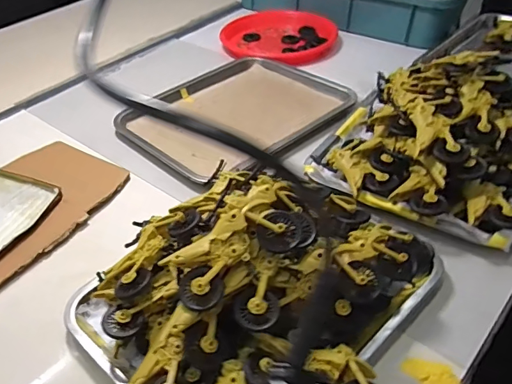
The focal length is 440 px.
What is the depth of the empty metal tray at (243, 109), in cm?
73.9
